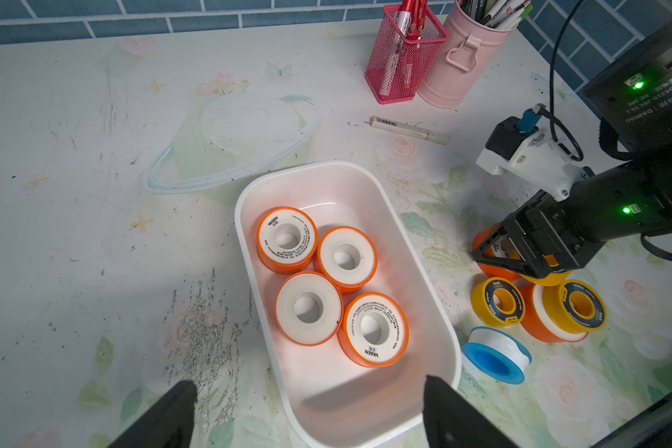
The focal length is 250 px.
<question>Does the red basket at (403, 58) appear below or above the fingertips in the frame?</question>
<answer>above</answer>
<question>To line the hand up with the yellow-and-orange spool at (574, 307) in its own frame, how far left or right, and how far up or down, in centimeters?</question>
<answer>right 31.5; down 11.3</answer>
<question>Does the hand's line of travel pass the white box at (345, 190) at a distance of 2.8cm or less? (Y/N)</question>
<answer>N</answer>
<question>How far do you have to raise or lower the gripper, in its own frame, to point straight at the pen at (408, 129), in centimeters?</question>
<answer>up 5.2</answer>
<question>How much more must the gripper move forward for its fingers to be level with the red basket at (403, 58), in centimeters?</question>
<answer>38.4</answer>
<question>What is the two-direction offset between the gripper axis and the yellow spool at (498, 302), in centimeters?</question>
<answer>right 23.8; down 11.9</answer>
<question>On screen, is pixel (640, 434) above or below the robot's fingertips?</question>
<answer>below</answer>
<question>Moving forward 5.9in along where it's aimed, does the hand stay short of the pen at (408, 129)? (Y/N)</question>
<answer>Y</answer>
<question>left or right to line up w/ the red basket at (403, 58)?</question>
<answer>right</answer>
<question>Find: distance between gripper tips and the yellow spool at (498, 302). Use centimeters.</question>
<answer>32.2</answer>
